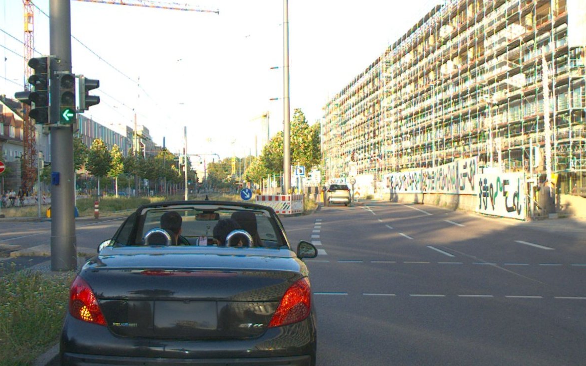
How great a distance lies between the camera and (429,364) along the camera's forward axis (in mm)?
7095

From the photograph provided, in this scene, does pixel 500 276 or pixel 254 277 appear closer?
pixel 254 277

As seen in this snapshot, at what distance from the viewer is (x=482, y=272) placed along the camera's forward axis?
1494 centimetres

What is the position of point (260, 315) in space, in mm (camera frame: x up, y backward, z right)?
(-780, -4961, -203)

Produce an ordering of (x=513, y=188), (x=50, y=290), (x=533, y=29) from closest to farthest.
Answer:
(x=50, y=290), (x=513, y=188), (x=533, y=29)

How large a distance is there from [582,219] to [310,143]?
17.0 metres

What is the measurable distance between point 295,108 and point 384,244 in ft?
86.7

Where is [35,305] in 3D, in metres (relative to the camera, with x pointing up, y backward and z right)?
(-1.19, -8.15, -2.64)

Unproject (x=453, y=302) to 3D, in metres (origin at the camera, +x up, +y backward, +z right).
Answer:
(-1.53, -10.86, 2.16)

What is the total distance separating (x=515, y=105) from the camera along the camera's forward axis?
6929 cm

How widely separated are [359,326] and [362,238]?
49.9 feet

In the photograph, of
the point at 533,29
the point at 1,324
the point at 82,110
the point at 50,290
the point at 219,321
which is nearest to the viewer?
the point at 219,321

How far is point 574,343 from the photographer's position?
811 centimetres

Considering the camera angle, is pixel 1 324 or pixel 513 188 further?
pixel 513 188

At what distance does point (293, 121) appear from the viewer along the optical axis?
4691 cm

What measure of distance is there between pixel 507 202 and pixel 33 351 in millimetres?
34012

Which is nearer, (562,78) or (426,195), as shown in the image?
(562,78)

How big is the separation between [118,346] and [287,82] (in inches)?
1495

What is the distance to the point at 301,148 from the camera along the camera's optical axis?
4648cm

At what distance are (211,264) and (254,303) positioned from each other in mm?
359

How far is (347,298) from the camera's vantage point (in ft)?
36.6

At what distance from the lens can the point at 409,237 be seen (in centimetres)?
2501

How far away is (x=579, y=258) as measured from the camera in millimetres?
18307
